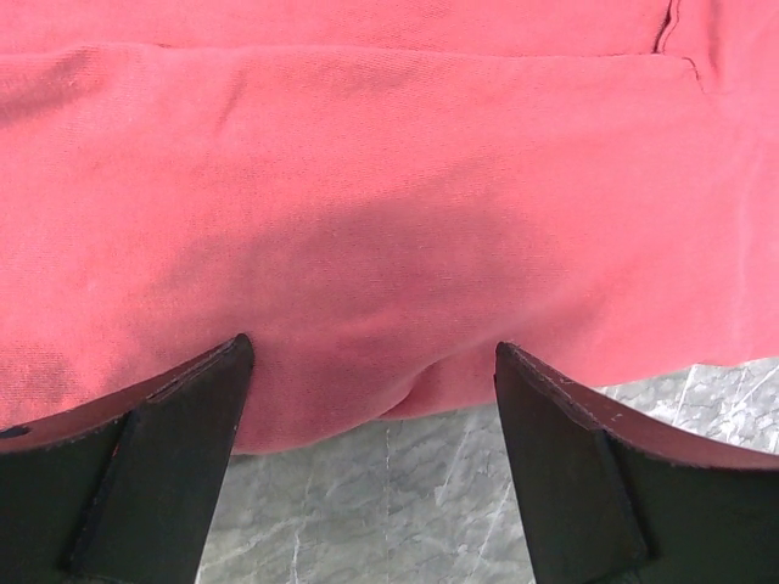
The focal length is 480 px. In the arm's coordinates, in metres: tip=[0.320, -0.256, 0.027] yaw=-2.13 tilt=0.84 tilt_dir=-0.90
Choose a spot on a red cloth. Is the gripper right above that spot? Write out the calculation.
Red cloth: pixel (382, 187)
Going straight down, the gripper lands at: (354, 341)
Offset right in the picture ~ 0.009 m
Offset up in the picture ~ 0.052 m
Picture right, in the arm's axes = (cos(yaw), sin(yaw)) = (cos(-2.13), sin(-2.13)) = (-0.531, -0.848)
Picture up, in the arm's axes = (-sin(yaw), cos(yaw)) = (0.848, -0.531)
Move = offset right * picture right + offset up * picture up = 0.009 * (-0.531, -0.848) + 0.052 * (0.848, -0.531) = (0.039, -0.035) m
Goal = tip + move = (0.320, -0.256) + (0.039, -0.035) = (0.359, -0.291) m
Length of the move = sqrt(0.039**2 + (-0.035)**2) = 0.052 m
Lined up (within 0.02 m)? 0.052 >= 0.02, so no
